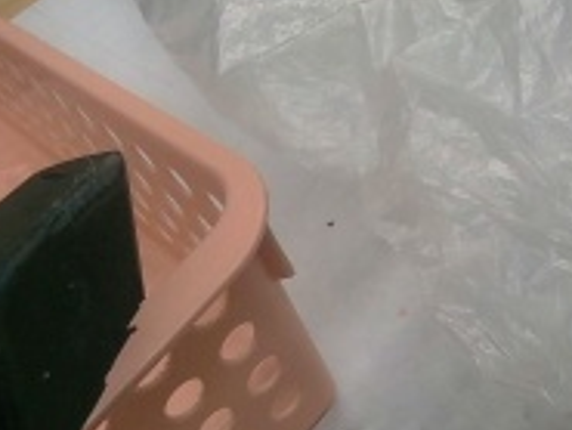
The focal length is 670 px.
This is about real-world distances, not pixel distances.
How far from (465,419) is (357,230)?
0.239ft

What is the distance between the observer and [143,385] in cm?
12.3

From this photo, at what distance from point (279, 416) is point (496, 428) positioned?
5.4cm

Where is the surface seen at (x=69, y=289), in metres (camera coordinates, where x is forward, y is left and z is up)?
(0.083, 0.025, -0.009)

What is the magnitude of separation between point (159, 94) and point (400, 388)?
7.20 inches

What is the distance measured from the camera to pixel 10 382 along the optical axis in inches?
2.79

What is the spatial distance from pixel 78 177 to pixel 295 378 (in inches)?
3.36

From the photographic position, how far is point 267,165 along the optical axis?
251 mm

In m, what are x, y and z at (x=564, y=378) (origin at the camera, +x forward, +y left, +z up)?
(0.162, -0.071, -0.042)

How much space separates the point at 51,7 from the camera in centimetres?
39.5

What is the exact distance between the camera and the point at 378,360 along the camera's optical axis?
0.184 metres

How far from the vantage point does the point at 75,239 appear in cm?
8.4

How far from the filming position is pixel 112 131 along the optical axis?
0.173 meters

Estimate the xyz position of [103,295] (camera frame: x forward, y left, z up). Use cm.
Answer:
(9.1, 2.4, -1.1)

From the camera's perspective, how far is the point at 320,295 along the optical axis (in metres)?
0.206

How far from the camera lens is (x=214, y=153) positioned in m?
0.130

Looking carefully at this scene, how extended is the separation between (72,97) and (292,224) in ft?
0.268

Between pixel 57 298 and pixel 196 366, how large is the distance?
0.184ft
